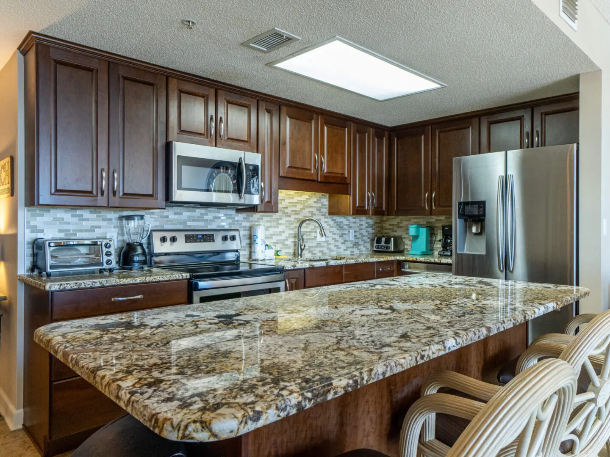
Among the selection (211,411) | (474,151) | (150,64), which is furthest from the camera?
(474,151)

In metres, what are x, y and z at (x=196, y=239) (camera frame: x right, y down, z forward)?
(-0.81, 0.08, 3.24)

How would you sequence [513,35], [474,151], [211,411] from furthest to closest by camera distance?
1. [474,151]
2. [513,35]
3. [211,411]

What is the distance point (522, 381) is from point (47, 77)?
2.70 m

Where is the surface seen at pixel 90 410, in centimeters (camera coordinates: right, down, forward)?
(-111, 94, 223)

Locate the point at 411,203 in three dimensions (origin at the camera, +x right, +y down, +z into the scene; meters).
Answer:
(1.06, -0.25, 4.31)

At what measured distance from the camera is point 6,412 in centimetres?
264

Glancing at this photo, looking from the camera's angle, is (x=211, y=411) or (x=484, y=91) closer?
(x=211, y=411)

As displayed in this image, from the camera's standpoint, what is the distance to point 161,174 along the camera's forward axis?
9.29 ft

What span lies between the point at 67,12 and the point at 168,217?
1.44m

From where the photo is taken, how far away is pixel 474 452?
1.84 ft

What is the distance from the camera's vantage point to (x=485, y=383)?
43.7 inches

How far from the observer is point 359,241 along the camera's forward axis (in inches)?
184

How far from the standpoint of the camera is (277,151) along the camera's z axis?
3503 millimetres

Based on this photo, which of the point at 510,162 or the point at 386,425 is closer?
the point at 386,425

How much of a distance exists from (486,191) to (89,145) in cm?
283

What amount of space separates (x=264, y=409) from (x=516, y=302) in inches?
44.0

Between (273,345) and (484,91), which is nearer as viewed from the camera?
(273,345)

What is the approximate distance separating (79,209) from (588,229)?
132 inches

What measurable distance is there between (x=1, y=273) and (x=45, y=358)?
113 centimetres

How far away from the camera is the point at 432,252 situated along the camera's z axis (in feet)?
14.4

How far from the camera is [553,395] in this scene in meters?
0.67

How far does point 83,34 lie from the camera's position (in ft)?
7.69
